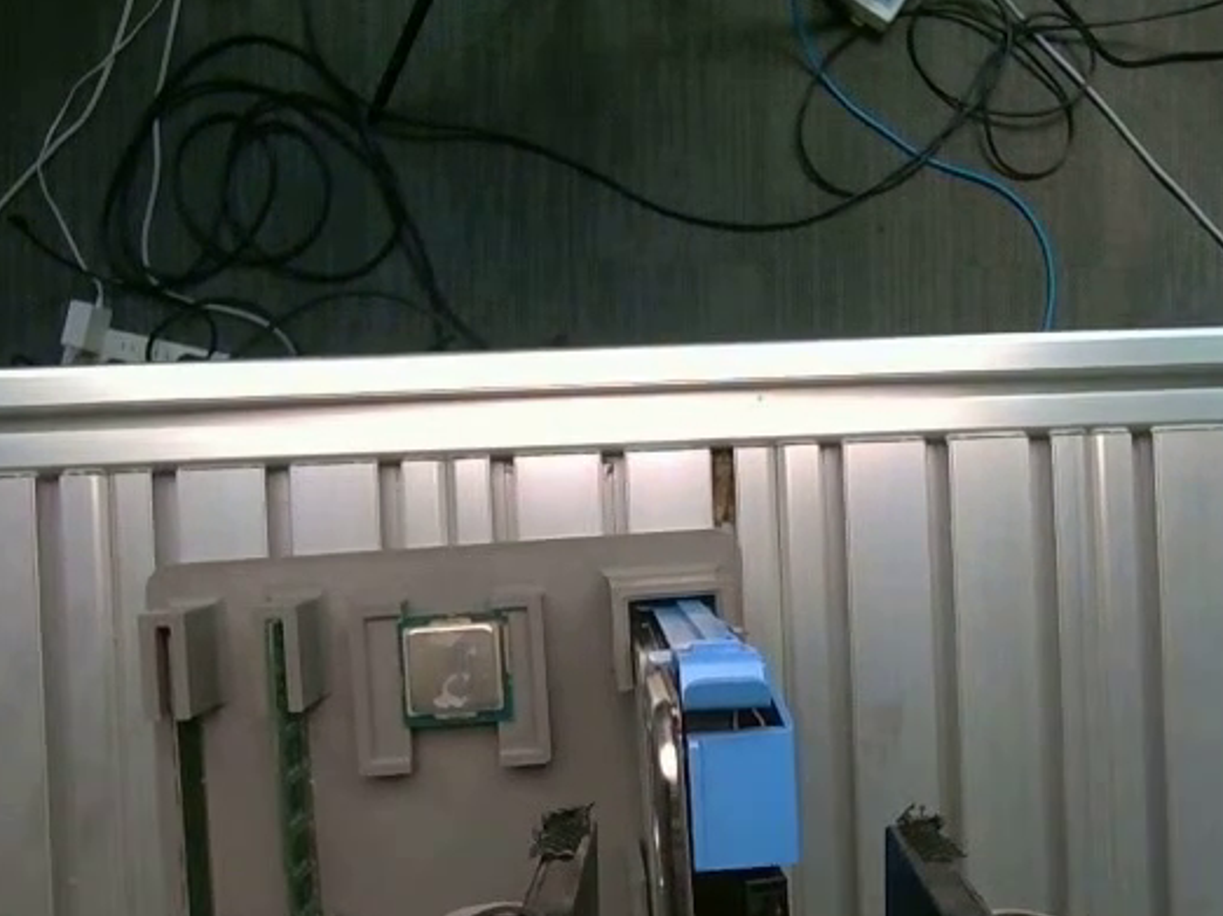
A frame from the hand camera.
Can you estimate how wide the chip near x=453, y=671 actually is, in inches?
I'd estimate 1.3 in.
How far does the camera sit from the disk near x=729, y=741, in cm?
It's about 17.5 cm away.
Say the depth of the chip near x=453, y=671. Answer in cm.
It's about 30.8 cm away.
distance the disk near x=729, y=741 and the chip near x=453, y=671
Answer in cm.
My estimate is 15.7 cm.
